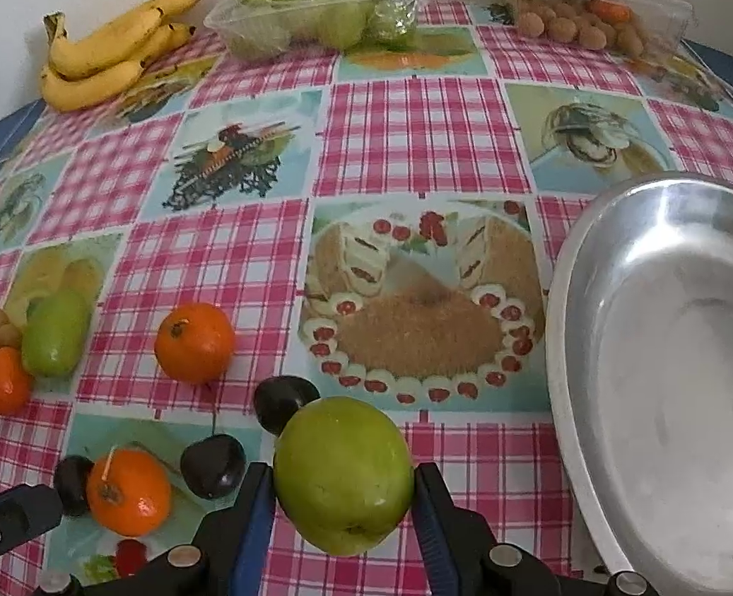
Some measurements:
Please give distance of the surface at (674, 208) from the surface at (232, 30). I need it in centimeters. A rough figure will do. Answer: 34 cm
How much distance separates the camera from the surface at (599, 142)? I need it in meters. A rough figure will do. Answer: 0.24 m
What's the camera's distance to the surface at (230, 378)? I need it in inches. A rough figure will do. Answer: 7 in
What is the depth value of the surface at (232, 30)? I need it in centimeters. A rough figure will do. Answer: 30 cm
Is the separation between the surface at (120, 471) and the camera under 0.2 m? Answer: yep
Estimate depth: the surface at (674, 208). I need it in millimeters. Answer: 184 mm
